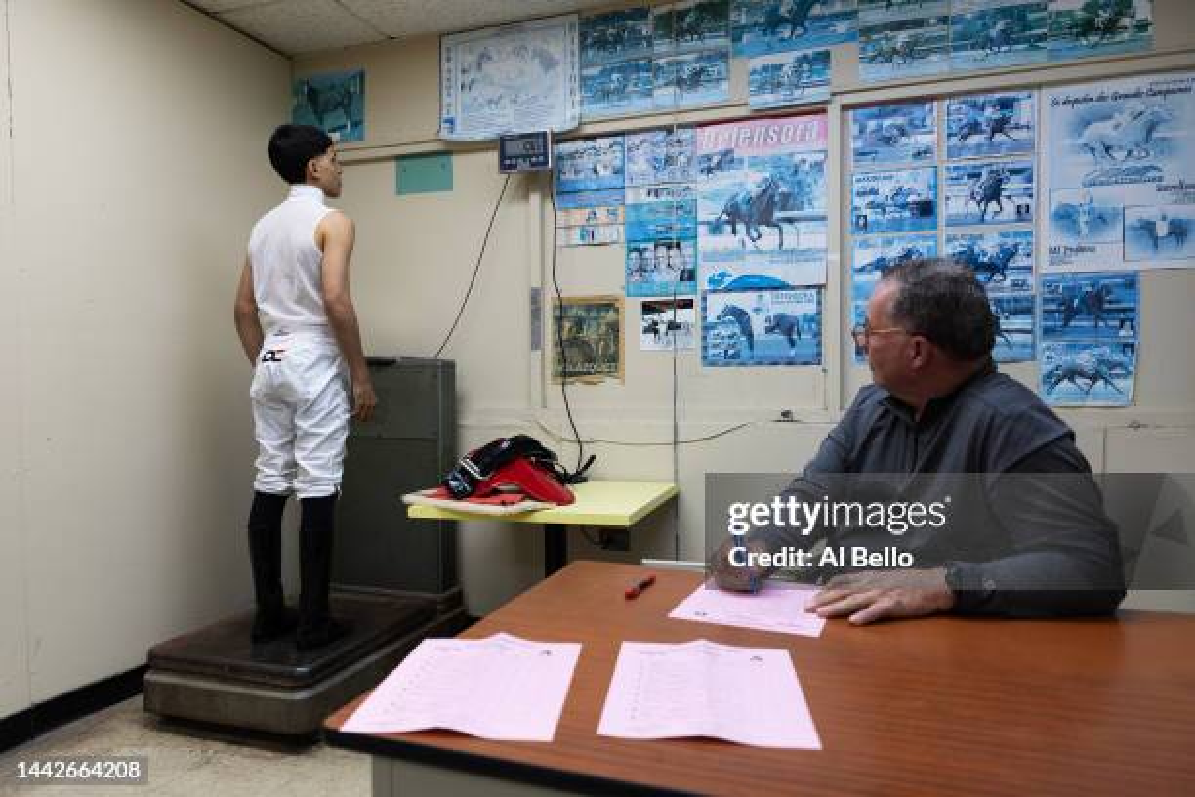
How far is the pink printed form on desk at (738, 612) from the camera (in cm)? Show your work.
Edge pixels: (676, 606), (825, 623)
Real span ≈ 23.1 cm
Span in the image = √((825 − 676)² + (623 − 606)²) = 150 px
Focal length ≈ 730 px
Depth = focal length × real span ÷ span in the image = 730 × 23.1 ÷ 150 = 112.4 cm
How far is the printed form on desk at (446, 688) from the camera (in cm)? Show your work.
Edge pixels: (354, 709), (560, 719)
Real span ≈ 23.2 cm
Span in the image = √((560 − 354)² + (719 − 709)²) = 206 px
Depth = focal length × real span ÷ span in the image = 730 × 23.2 ÷ 206 = 82.2 cm
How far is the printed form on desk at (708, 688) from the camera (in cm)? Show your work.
Edge pixels: (597, 726), (821, 741)
Real span ≈ 24.9 cm
Span in the image = √((821 − 597)² + (741 − 726)²) = 225 px
Depth = focal length × real span ÷ span in the image = 730 × 24.9 ÷ 225 = 80.8 cm
